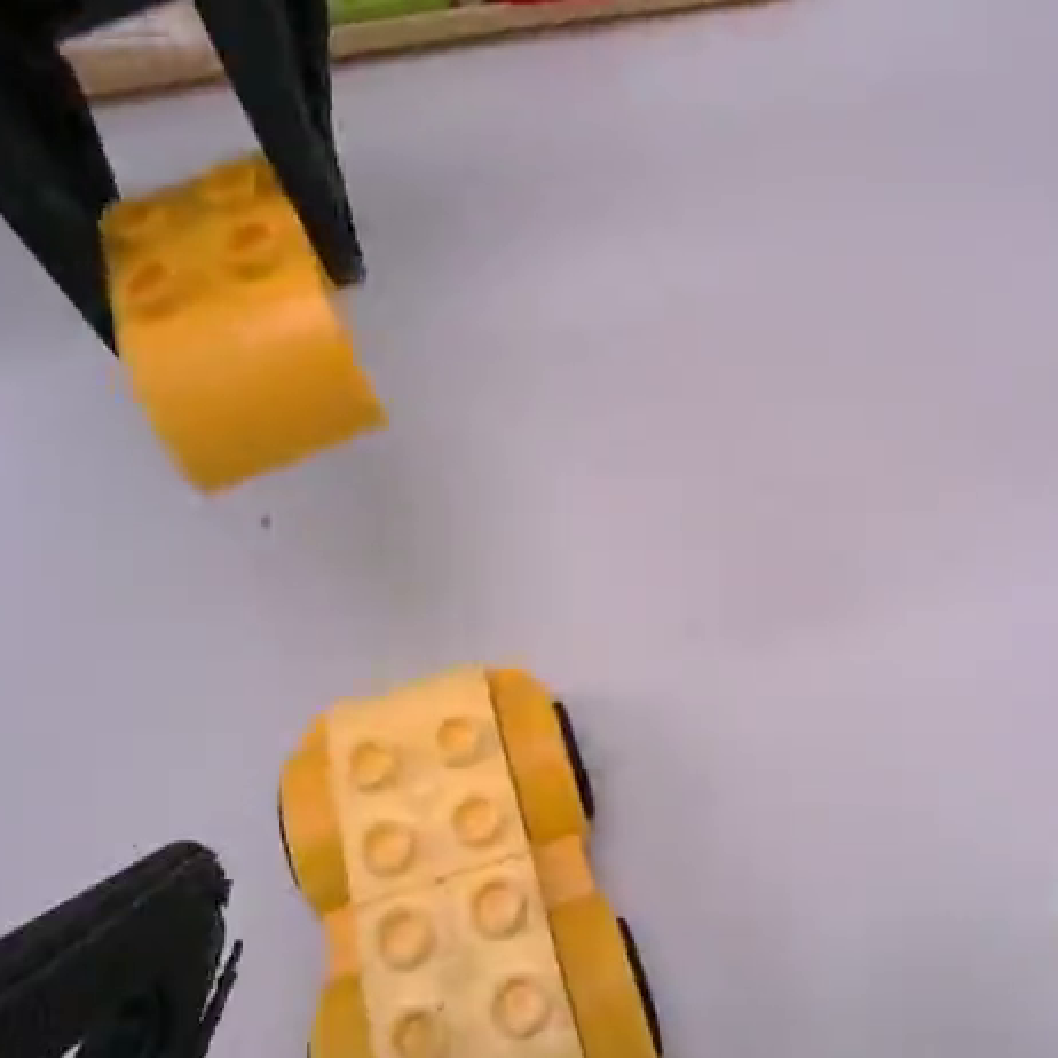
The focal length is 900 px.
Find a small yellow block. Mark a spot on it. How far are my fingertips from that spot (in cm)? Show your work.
Where the fingertips would meet: pixel (655, 889), depth ~ 9.5 cm
Small yellow block: pixel (237, 353), depth ~ 13.4 cm
Ahead = object depth - fingertip depth = 13.4 - 9.5 = 3.9 cm
Right of the fingertips ~ -6.2 cm
Down from the fingertips ~ -6.6 cm
Distance = sqrt(ahead**2 + right**2 + down**2) = sqrt(3.9**2 + (-6.2)**2 + (-6.6)**2) = 9.9 cm
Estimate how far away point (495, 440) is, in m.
0.265
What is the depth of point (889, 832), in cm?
20.2
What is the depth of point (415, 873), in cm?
15.7
